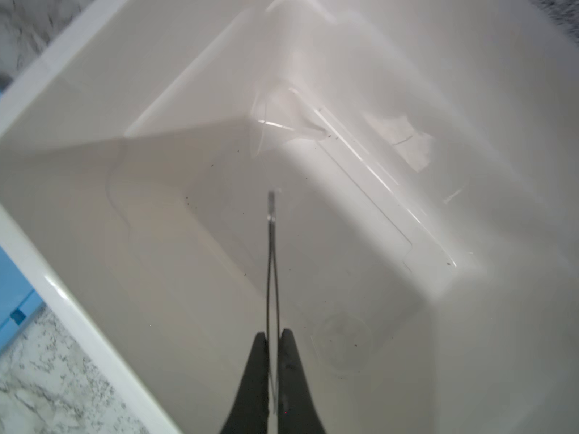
Query: I want to know how far the point at (6,175) is from the camera. Answer in mm. Just the number.
Result: 106
Query: Now find how far the point at (250,401) is from the point at (485,293). Answer in mm. Just the number.
Result: 252
Query: Estimate the real-world distance between the point at (411,56) and the point at (6,175). Answer in mm. Just the number.
Result: 225
Query: what is distance of the point at (411,56) to the camera
Answer in mm. Just the number.
Result: 147
Query: Distance, the point at (45,386) to the point at (433,249)? Answer in mm. Just the number.
Result: 469
